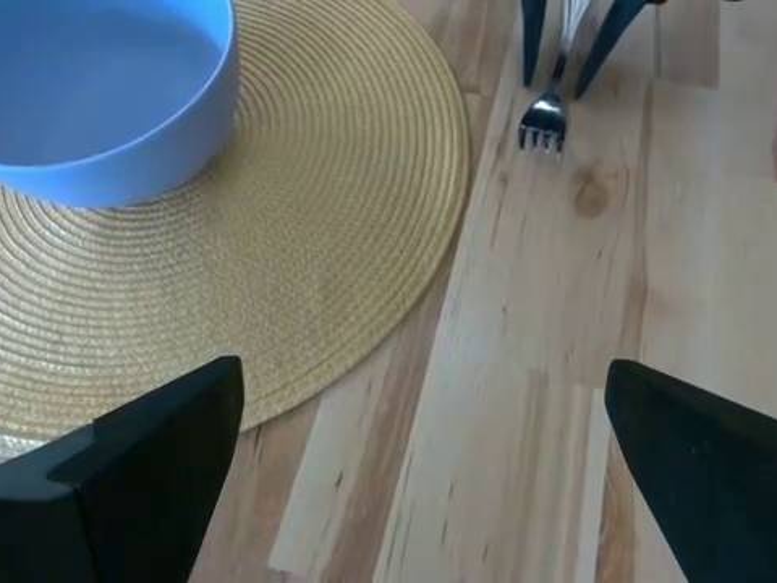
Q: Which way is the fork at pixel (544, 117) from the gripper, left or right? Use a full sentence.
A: Compared with the jaws, the fork at pixel (544, 117) is off to the right.
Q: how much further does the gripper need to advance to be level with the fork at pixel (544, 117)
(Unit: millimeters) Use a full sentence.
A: The forward offset of the fork at pixel (544, 117) from the gripper's fingertips along the tool axis is 237 mm.
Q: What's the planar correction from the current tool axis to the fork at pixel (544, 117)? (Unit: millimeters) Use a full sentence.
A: The sideways and vertical offset from the gripper's axis to the fork at pixel (544, 117) is 84 mm right and 50 mm up.
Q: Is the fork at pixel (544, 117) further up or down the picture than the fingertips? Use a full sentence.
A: In the picture, the fork at pixel (544, 117) appears further up.
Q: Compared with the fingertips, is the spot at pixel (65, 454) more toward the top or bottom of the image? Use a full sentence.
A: The spot at pixel (65, 454) is nearer the bottom of the image than the fingertips.
